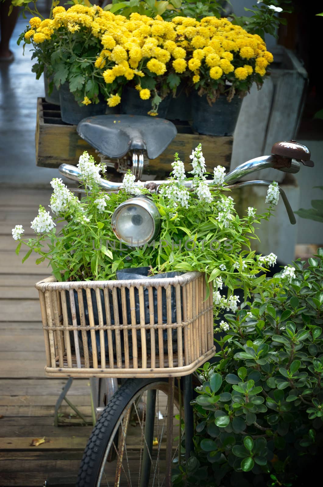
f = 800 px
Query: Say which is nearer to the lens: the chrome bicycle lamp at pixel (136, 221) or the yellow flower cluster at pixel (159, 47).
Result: The chrome bicycle lamp
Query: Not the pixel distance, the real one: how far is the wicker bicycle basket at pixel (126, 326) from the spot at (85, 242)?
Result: 0.19 metres
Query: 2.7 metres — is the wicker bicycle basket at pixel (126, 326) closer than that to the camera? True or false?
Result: True
